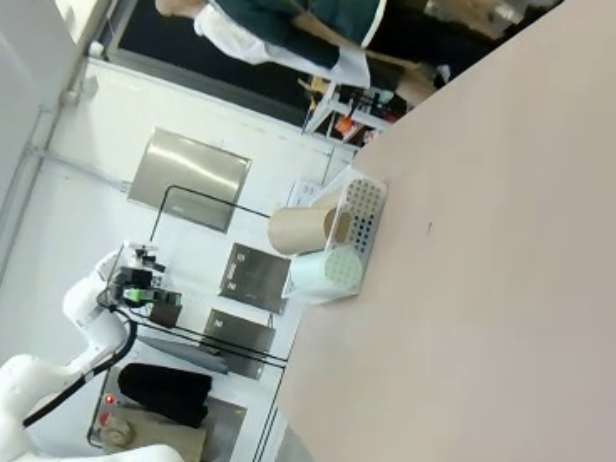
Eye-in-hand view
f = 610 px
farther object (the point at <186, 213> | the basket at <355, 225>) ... the point at <186, 213>
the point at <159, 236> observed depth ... 4.14 metres
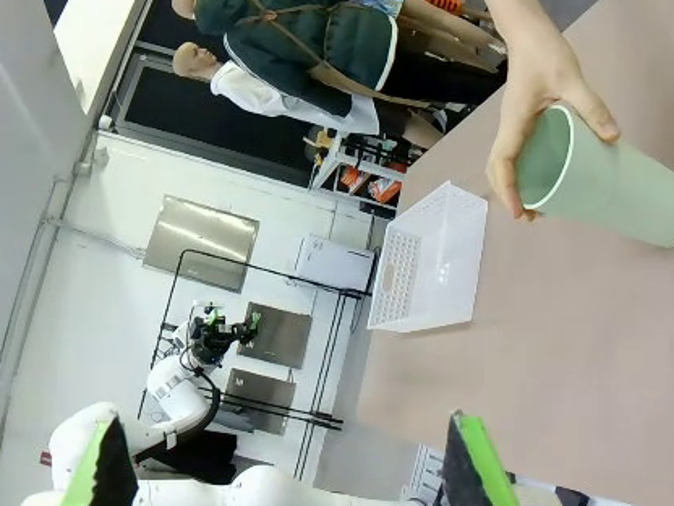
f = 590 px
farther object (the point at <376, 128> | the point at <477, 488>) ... the point at <376, 128>
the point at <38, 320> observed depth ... 3.72 metres
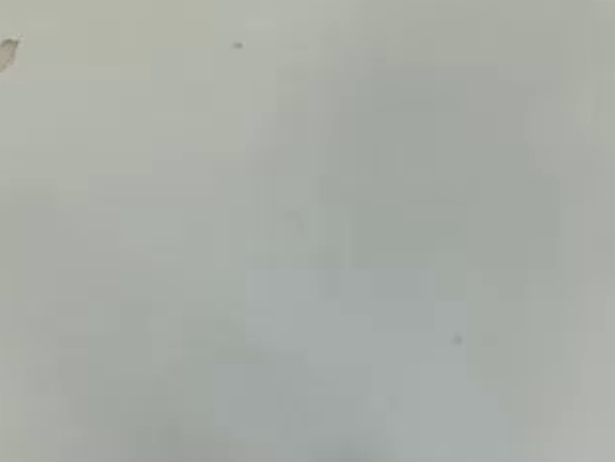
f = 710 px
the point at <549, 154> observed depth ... 0.30 metres
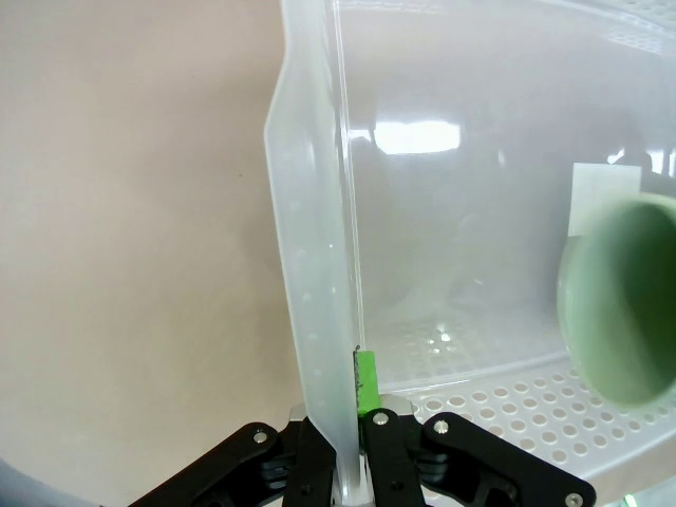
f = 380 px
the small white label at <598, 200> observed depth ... 0.17 metres
